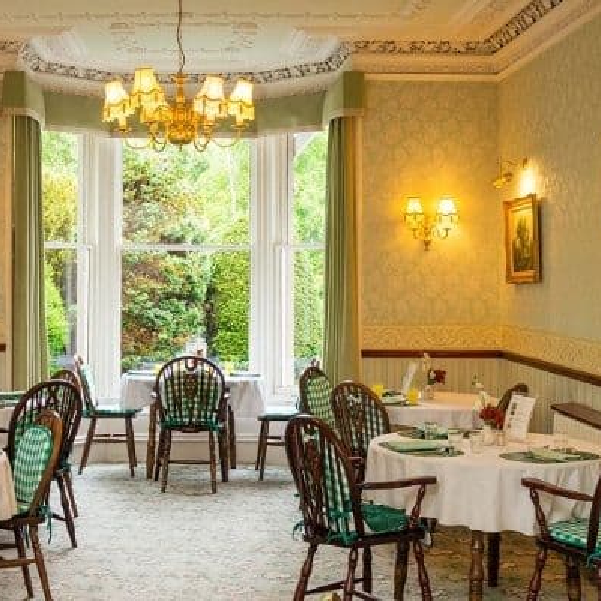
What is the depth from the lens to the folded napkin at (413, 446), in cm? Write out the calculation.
Edges: (380, 444), (445, 443)
True size parallel to the image plane ~ 35.2 cm
Size in pixels = sqrt((445 - 380)**2 + (444 - 443)**2) = 65 px
Focal length ~ 990 px
Depth = focal length * true size / size in pixels = 990 * 35.2 / 65 = 536.1 cm
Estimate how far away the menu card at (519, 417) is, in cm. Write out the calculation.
Edges: (524, 395), (512, 440)
True size parallel to the image plane ~ 26.0 cm
Size in pixels = sqrt((524 - 512)**2 + (440 - 395)**2) = 47 px
Depth = focal length * true size / size in pixels = 990 * 26.0 / 47 = 547.7 cm
